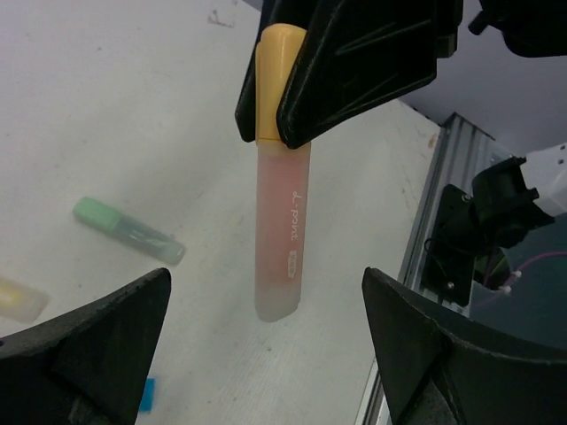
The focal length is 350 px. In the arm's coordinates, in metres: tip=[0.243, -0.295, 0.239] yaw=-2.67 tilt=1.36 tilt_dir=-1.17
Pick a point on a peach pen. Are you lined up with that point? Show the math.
Peach pen: pixel (282, 166)
Spot straight below the gripper: (269, 272)
Offset right in the image ≈ -0.004 m
Offset up in the image ≈ 0.031 m
Image right, in the arm's axes = (cos(yaw), sin(yaw)) = (cos(-2.67), sin(-2.67)) = (-0.891, -0.454)
Image up, in the arm's axes = (-sin(yaw), cos(yaw)) = (0.454, -0.891)
Move = offset right * image right + offset up * image up = -0.004 * (-0.891, -0.454) + 0.031 * (0.454, -0.891) = (0.018, -0.026) m
Goal = tip + move = (0.243, -0.295) + (0.018, -0.026) = (0.261, -0.321) m
Length of the move = sqrt(0.018^2 + (-0.026)^2) = 0.032 m
Lined up (within 0.02 m)? 0.032 >= 0.02, so no
